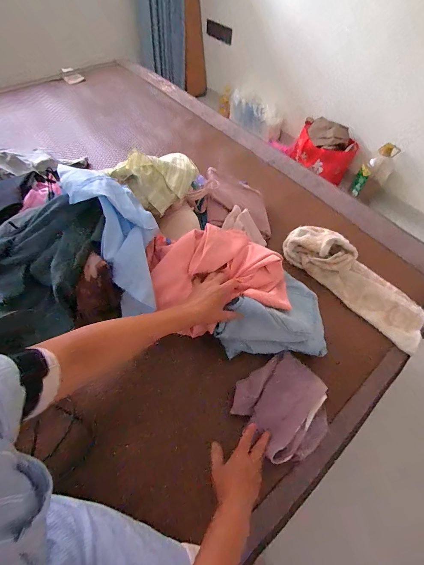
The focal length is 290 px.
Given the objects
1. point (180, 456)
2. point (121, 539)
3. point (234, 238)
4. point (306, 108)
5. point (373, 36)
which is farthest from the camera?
point (306, 108)

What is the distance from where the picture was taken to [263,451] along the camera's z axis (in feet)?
1.652

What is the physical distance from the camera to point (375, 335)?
68.1 cm

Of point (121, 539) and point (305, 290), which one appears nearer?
point (121, 539)

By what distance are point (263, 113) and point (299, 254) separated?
5.557 ft

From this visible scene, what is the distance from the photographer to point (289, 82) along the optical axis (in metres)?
1.910

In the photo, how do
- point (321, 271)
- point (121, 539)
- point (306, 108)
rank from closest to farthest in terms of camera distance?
point (121, 539) → point (321, 271) → point (306, 108)

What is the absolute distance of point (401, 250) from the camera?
84.7 cm

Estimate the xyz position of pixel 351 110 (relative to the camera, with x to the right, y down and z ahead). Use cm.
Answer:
(86.4, -106.5, 178.1)

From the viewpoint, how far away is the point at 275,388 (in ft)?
1.889

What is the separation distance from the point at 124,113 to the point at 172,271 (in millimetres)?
939

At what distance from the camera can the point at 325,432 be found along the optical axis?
545 mm

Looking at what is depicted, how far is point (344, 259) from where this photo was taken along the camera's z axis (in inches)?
28.65

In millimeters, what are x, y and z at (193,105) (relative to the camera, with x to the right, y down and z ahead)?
(-87, -829, 1349)

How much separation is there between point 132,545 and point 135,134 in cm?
126.2

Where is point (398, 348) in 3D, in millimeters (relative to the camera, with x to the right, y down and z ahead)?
(435, 153, 670)

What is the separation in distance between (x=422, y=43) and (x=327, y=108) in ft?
1.699

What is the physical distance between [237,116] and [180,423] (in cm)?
226.7

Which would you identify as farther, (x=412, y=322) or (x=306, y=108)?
(x=306, y=108)

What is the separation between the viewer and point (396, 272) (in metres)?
0.838

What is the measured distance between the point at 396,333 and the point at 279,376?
0.318 meters

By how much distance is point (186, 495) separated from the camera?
0.516 m

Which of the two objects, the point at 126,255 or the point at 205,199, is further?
the point at 205,199
